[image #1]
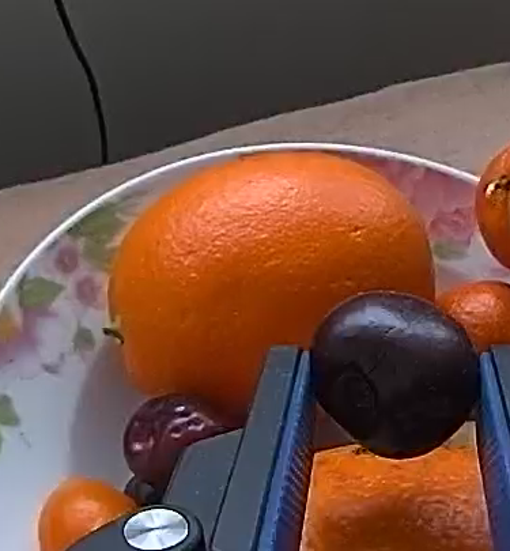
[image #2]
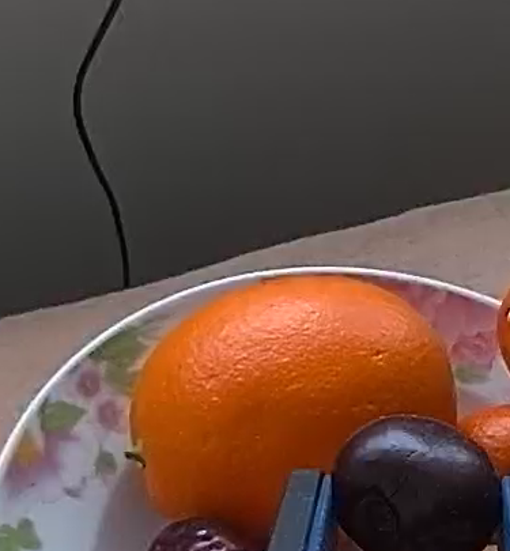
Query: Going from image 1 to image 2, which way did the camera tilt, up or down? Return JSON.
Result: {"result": "up"}
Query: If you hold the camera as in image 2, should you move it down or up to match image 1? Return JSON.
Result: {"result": "down"}
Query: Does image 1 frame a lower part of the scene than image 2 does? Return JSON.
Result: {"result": "yes"}
